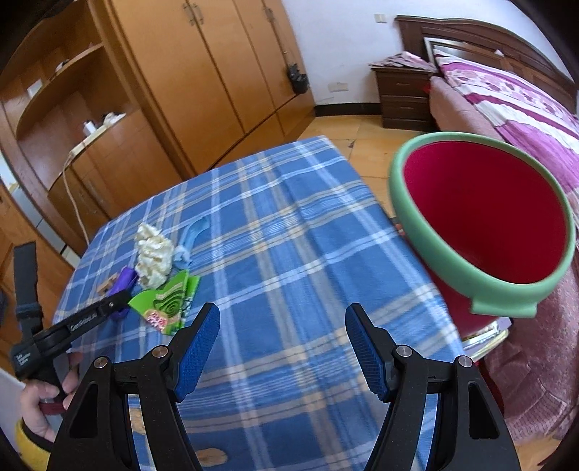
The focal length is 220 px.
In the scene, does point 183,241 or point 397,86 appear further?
point 397,86

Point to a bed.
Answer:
(524, 108)

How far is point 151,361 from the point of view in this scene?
0.06m

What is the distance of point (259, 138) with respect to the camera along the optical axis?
3.909 ft

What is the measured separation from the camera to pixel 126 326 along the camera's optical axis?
0.665ft

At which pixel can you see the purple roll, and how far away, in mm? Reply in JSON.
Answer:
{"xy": [125, 280], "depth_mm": 226}

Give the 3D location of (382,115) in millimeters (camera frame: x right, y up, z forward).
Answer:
(757, 1021, 1389)

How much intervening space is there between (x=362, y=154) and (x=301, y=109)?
727mm

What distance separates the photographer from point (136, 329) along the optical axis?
196mm

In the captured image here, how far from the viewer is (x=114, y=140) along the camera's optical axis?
0.56 metres

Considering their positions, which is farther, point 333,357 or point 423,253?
point 423,253

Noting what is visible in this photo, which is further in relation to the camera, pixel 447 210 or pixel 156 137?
pixel 156 137

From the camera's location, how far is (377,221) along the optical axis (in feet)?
0.66

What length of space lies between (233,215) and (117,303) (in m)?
0.18

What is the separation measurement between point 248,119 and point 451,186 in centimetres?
110.2

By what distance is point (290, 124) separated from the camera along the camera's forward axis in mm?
1482

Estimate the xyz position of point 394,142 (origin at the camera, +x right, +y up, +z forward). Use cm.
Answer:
(76.8, 74.1, 130.7)

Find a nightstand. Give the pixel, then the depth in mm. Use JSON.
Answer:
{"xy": [401, 98], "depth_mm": 1200}

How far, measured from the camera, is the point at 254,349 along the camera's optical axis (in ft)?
0.51
